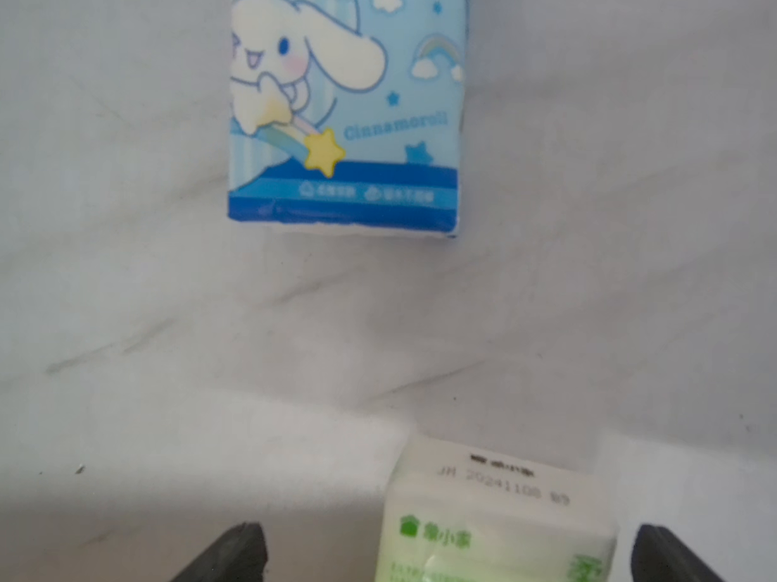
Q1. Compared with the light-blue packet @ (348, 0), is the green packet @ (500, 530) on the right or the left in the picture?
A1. right

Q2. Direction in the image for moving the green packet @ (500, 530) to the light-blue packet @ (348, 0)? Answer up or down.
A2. up

